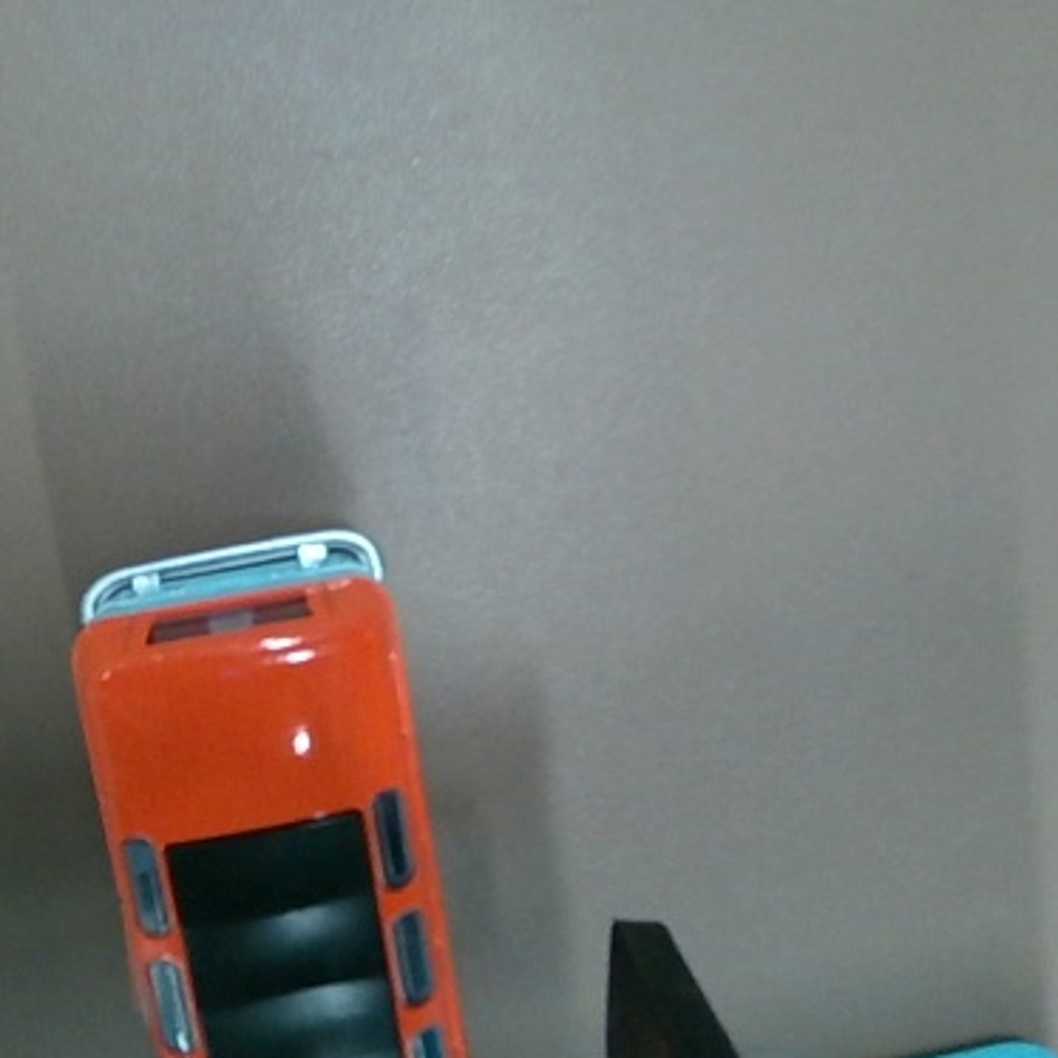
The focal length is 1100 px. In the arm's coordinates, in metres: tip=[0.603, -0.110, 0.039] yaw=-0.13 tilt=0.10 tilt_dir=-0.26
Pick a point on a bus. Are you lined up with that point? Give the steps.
Bus: at (279, 900)
Going straight down, the gripper lands at: (298, 948)
Offset right in the image ~ -0.003 m
Offset up in the image ~ 0.015 m
Image right, in the arm's axes = (cos(yaw), sin(yaw)) = (cos(-0.13), sin(-0.13)) = (0.992, -0.130)
Image up, in the arm's axes = (-sin(yaw), cos(yaw)) = (0.130, 0.992)
Move = offset right * image right + offset up * image up = -0.003 * (0.992, -0.130) + 0.015 * (0.130, 0.992) = (-0.001, 0.015) m
New position = tip + move = (0.603, -0.110) + (-0.001, 0.015) = (0.602, -0.095) m
Length of the move = sqrt((-0.001)**2 + 0.015**2) = 0.015 m
Lined up (within 0.02 m)? 0.015 < 0.02, so yes
